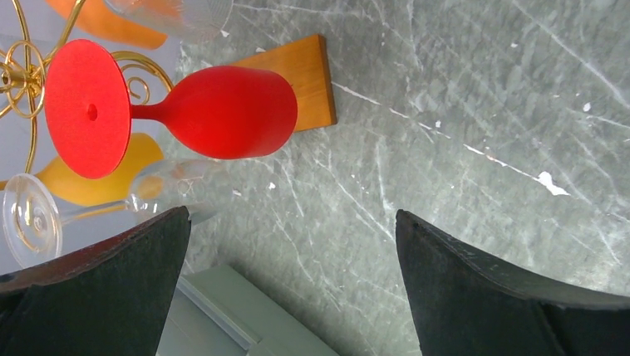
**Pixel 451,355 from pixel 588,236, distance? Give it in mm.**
375 millimeters

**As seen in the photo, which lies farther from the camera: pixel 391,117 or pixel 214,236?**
Pixel 214,236

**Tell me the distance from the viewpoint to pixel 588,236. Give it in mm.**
376 millimeters

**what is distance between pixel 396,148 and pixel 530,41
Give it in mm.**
180 millimeters

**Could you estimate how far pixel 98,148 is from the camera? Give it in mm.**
194 millimeters

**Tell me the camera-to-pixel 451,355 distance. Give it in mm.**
94 millimeters

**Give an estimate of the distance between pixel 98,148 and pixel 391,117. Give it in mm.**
344 millimeters

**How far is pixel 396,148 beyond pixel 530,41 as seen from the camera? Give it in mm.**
81 millimeters

